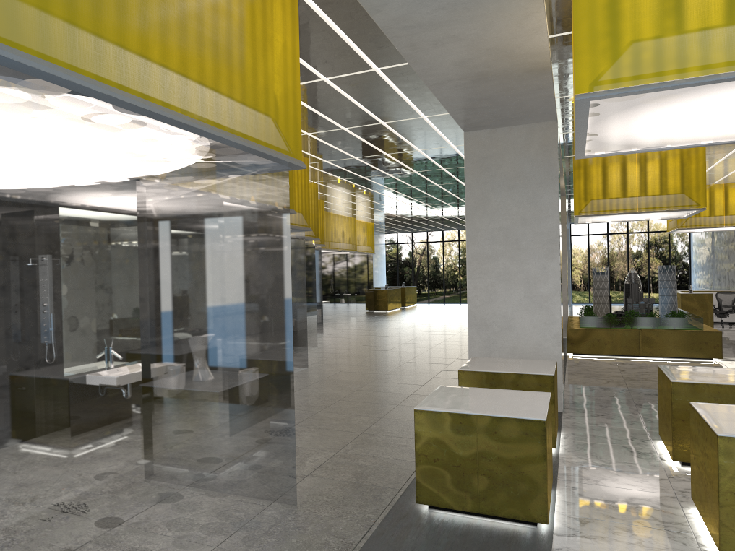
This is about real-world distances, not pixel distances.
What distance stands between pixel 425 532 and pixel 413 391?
7751 millimetres

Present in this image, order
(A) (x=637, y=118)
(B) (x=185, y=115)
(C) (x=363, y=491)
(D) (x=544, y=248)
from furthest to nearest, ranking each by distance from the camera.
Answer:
(D) (x=544, y=248) → (C) (x=363, y=491) → (A) (x=637, y=118) → (B) (x=185, y=115)

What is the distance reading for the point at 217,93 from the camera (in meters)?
5.24

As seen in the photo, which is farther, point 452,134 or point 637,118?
point 452,134

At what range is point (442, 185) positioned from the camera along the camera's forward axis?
24792 millimetres

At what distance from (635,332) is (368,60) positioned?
13414 mm

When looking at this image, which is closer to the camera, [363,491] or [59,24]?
[59,24]

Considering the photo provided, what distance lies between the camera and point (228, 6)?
5465 millimetres

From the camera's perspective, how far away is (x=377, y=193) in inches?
1040

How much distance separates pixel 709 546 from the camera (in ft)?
22.0

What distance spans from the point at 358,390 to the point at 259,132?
30.0ft

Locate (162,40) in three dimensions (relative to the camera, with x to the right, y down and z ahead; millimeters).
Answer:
(-1514, -1777, 4452)

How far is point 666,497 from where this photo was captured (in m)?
8.03

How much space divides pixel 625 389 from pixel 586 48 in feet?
34.8

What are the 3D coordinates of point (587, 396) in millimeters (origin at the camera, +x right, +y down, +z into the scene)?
(4360, 2497, 14142)

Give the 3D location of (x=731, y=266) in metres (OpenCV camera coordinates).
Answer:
(17.74, -0.40, 36.48)

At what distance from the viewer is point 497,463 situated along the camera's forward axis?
6.84m

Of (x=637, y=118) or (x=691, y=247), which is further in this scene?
(x=691, y=247)

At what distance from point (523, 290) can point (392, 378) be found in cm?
460

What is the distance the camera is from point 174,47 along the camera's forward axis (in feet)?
15.1

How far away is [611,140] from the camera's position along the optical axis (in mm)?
8219

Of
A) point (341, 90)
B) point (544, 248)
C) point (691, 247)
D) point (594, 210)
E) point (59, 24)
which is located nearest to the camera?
point (59, 24)

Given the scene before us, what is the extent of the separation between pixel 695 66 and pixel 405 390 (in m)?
9.71
